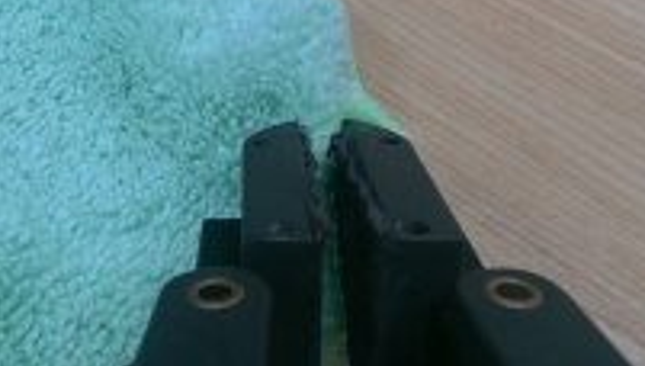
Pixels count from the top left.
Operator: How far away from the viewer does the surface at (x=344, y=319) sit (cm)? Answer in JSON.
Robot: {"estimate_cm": 8.9}
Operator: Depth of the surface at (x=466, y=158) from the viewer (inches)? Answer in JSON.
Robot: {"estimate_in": 4.9}
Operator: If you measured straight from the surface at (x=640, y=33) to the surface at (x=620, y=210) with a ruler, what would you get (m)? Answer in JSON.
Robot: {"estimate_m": 0.040}
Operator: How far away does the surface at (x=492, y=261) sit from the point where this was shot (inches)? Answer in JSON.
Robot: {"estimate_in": 4.6}
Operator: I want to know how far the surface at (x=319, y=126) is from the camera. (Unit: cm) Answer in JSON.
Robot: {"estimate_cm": 10.0}
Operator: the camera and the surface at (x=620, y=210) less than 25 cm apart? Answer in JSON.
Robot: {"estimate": true}
